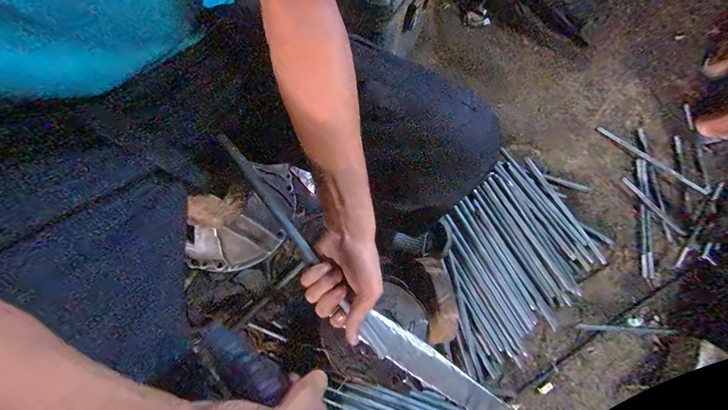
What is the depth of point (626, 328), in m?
0.817
